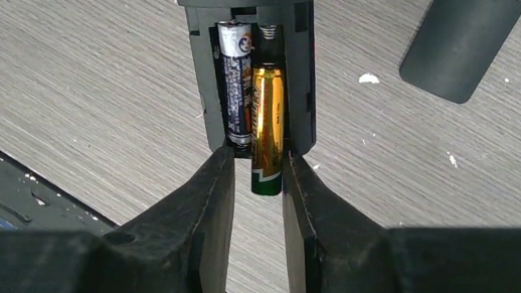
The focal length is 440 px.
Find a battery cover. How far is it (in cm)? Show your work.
Position in the image: (472, 13)
Opposite edges: (424, 17), (496, 55)
Size in pixels = sqrt((496 - 424)**2 + (55 - 17)**2) = 81 px
Physical size ~ 3.9 cm
Distance = focal length * physical size / size in pixels = 440 * 3.9 / 81 = 21.2 cm
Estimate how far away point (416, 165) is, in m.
0.246
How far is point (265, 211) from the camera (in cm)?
28.4
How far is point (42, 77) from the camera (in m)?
0.292
